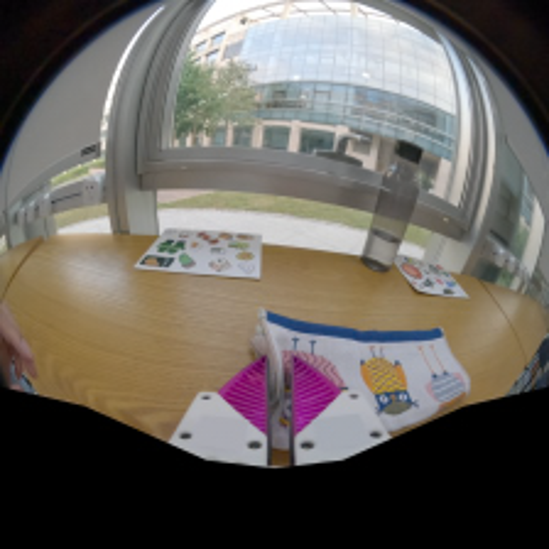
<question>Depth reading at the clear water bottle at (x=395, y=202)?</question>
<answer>30.6 cm.</answer>
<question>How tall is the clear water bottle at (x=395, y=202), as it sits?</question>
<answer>23.8 cm.</answer>
